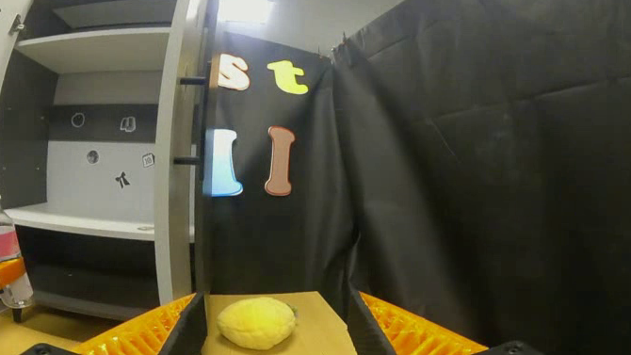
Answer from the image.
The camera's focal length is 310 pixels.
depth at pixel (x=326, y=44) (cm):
166
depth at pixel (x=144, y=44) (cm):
57
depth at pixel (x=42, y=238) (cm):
57
